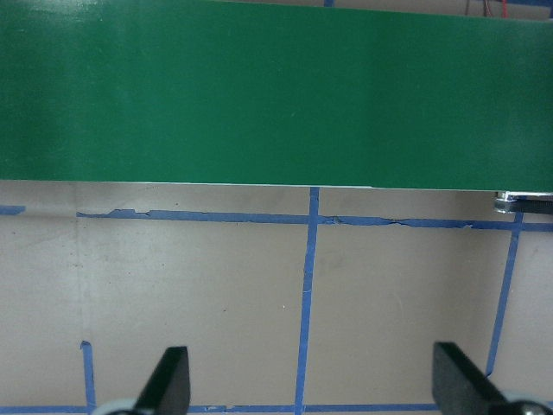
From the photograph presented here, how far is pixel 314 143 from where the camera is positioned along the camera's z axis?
35.1 cm

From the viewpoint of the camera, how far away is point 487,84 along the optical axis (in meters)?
0.351

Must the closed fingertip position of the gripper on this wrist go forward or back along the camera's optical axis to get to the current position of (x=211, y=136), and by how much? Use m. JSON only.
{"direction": "forward", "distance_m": 0.183}

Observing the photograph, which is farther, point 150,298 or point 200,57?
point 150,298

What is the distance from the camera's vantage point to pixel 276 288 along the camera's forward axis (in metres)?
0.453

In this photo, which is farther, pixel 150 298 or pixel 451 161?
pixel 150 298

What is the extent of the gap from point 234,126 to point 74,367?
1.101ft

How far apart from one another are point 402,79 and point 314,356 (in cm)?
32.0

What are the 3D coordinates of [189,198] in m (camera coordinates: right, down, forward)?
(-0.093, -0.010, 0.424)

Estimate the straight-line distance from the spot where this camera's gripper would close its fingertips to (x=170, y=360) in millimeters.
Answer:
55

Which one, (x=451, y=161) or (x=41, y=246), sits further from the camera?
(x=41, y=246)

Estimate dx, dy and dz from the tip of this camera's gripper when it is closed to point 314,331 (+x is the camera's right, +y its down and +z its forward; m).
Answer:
(0.030, 0.087, 0.308)

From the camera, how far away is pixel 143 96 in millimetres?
333

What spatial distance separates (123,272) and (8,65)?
0.733 ft

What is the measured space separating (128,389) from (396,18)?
477 millimetres

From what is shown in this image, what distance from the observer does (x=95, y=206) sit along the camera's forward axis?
0.418 metres

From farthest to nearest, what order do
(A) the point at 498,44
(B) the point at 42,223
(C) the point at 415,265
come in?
(C) the point at 415,265
(B) the point at 42,223
(A) the point at 498,44

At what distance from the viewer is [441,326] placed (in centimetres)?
47.9

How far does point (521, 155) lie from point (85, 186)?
0.424 m

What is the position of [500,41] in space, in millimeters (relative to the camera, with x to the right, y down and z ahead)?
(190, -142, 342)

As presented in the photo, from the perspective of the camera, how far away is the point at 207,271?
1.452 feet

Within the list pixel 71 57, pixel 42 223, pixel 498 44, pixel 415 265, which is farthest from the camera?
pixel 415 265

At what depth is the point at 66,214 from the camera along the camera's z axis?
0.418m

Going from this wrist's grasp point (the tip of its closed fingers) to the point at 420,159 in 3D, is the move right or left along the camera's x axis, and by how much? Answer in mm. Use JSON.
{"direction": "right", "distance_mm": 115}

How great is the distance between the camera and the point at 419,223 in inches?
17.67

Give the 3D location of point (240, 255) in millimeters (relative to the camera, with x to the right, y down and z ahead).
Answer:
(-41, 53, 441)

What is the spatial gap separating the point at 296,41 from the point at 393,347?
36.1cm
